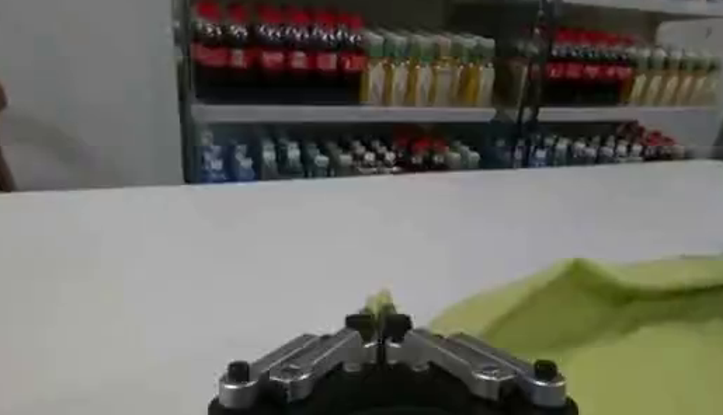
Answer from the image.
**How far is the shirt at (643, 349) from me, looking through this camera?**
Roughly 297mm

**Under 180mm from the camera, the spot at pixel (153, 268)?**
Nope

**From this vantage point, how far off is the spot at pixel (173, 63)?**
Roughly 1605mm

